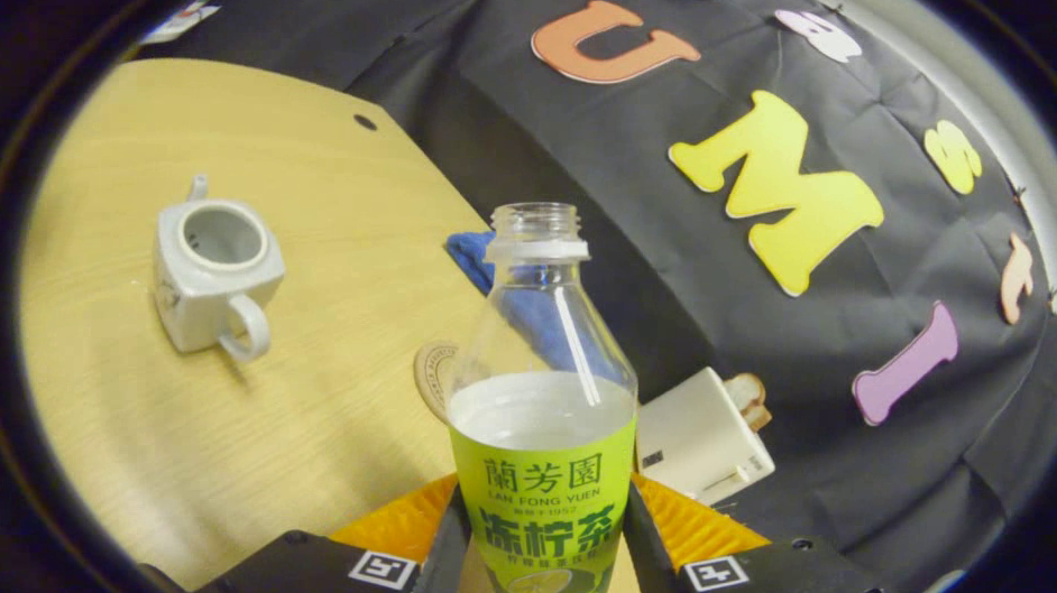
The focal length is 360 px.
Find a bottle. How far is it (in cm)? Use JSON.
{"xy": [542, 407], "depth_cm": 9.4}
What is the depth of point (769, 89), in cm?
49.1
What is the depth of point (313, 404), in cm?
18.1
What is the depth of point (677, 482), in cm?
38.7
